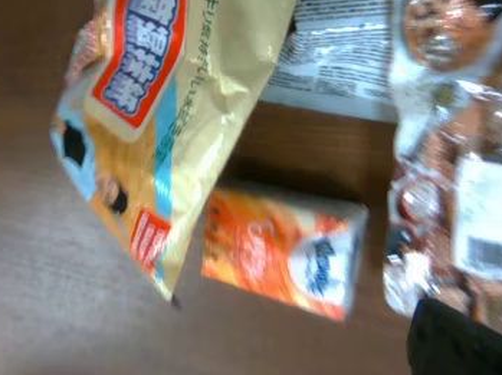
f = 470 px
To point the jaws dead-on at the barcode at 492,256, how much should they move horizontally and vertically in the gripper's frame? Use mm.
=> It's 120 millimeters right and 42 millimeters down.
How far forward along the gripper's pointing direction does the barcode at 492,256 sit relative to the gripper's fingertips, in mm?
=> 76 millimeters or so.
